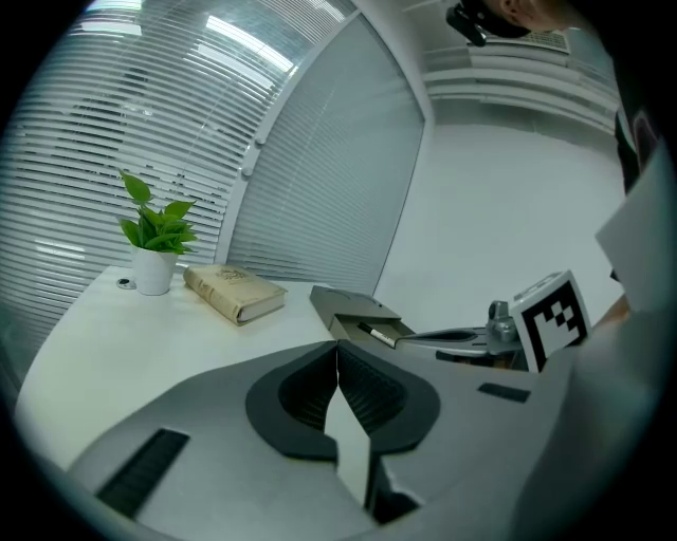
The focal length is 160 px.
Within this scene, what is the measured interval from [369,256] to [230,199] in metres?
0.856

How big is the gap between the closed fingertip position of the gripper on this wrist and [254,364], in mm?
65

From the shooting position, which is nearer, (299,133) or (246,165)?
(246,165)

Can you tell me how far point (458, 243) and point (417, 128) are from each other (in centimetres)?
103.5

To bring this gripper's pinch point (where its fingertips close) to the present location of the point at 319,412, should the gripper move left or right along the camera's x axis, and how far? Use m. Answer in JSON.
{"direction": "left", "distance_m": 0.019}

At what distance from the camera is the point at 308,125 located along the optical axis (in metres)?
0.470

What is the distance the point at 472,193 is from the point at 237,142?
1.485 metres

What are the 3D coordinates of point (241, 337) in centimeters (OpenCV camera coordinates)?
(-16.5, 12.1, 23.7)

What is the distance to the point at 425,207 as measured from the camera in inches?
44.48

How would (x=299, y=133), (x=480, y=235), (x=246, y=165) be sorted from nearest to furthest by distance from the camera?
(x=246, y=165) → (x=299, y=133) → (x=480, y=235)

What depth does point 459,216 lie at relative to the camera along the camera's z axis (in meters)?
1.007

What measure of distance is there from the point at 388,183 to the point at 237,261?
976 mm

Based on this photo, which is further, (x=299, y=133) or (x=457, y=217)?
(x=457, y=217)

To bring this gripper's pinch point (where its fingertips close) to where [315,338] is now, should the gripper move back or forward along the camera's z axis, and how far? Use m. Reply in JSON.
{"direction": "forward", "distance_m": 0.204}

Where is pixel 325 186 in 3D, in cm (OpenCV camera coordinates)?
(-5.3, -34.2, 62.6)

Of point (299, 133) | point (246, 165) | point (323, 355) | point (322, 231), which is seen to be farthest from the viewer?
point (322, 231)

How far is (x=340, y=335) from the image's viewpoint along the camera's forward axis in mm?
317

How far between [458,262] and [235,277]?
130.7cm

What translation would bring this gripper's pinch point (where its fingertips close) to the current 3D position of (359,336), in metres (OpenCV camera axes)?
(0.044, 0.116, 0.260)

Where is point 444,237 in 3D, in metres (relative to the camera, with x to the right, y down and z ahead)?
(0.802, -0.229, 1.057)

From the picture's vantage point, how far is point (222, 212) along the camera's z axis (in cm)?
39.0

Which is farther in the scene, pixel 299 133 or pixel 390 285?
pixel 390 285

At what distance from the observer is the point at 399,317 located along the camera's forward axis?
1.527 feet

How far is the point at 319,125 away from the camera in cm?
49.8

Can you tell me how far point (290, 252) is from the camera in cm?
61.5

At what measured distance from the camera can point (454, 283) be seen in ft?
3.312

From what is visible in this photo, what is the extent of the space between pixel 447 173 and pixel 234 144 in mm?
1464
